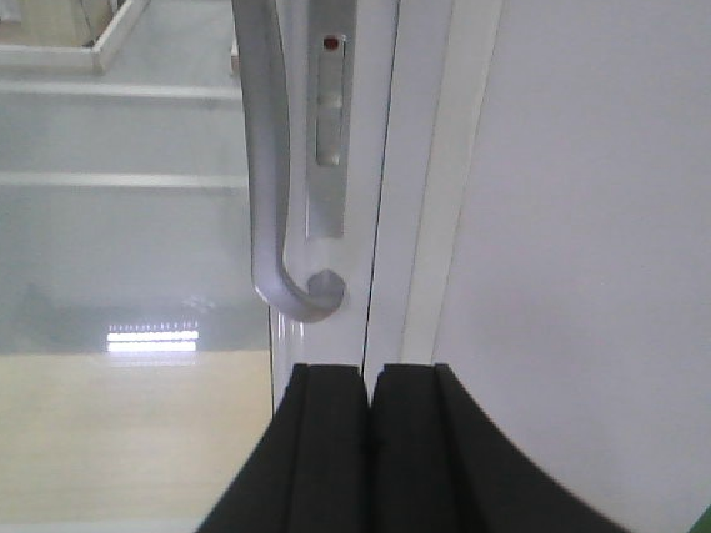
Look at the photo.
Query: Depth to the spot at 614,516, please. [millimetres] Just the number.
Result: 786
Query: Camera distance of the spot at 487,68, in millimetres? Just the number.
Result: 387
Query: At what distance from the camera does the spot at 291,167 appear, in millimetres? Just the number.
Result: 419
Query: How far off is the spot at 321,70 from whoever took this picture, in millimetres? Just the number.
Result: 377
